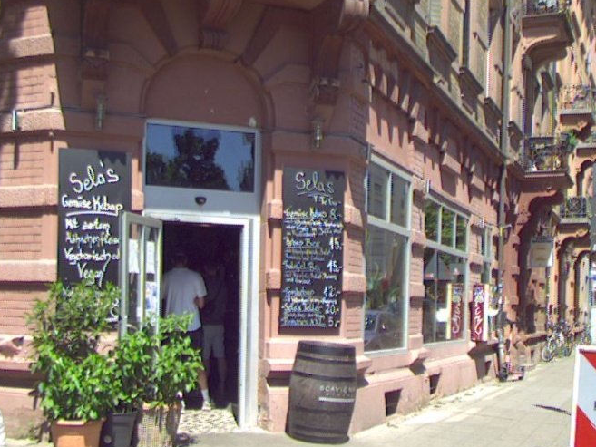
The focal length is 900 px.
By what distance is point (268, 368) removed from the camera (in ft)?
29.7

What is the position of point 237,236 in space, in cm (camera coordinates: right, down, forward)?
(-64, 13, 941)

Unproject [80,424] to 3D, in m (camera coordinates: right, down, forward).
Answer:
(-1.82, 1.62, 7.35)

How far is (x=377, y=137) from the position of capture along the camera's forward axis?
11.5 m

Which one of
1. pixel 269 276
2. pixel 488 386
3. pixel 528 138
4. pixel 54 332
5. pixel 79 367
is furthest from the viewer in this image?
pixel 528 138

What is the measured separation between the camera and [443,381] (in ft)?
47.8

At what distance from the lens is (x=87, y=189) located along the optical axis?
8499mm

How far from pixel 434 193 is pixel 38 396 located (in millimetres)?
8800

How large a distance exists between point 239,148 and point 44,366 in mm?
3118

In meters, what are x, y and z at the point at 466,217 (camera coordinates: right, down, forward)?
(3.08, -0.09, 16.76)

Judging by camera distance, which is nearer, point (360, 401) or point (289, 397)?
point (289, 397)

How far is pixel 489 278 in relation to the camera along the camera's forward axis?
1924 cm

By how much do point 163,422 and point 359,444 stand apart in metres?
2.11

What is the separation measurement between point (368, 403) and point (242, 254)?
310cm

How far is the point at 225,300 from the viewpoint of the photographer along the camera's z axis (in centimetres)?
930

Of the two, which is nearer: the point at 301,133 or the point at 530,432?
the point at 301,133

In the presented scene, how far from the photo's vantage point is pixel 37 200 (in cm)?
831

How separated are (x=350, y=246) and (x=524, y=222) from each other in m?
11.7

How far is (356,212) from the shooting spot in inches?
410

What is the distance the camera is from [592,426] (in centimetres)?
408

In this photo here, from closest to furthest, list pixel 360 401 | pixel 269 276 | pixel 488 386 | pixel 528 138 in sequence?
pixel 269 276 < pixel 360 401 < pixel 488 386 < pixel 528 138

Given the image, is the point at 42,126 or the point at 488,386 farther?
the point at 488,386

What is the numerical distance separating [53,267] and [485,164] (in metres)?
12.2
